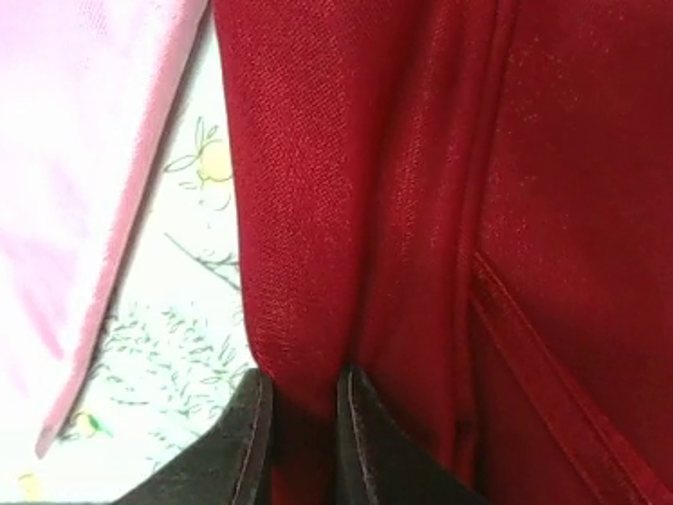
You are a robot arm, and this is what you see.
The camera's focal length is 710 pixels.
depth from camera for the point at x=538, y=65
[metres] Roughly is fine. 0.12 m
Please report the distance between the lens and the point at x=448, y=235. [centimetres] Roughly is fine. 13 cm
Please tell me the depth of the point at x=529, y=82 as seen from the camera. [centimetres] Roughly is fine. 13 cm
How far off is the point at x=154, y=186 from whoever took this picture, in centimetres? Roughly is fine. 18 cm
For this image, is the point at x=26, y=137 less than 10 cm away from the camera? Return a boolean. False
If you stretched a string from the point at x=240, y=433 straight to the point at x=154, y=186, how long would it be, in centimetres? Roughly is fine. 9 cm
